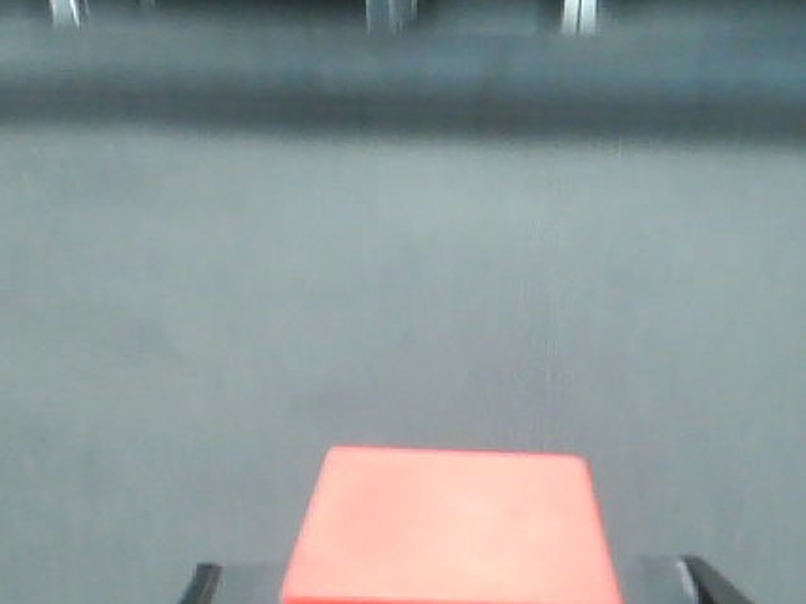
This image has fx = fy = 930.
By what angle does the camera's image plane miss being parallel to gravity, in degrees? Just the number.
28
